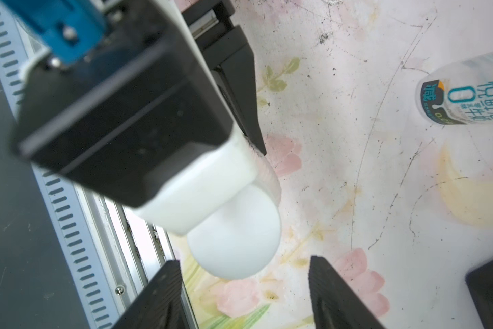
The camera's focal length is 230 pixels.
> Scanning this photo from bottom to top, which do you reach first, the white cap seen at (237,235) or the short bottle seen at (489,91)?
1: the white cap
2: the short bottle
1
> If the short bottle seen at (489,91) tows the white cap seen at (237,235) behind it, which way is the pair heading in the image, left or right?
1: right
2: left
1
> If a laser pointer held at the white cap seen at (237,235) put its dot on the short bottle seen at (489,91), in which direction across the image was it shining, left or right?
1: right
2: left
1
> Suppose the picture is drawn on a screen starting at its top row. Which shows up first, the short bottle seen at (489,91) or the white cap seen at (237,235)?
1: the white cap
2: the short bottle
2
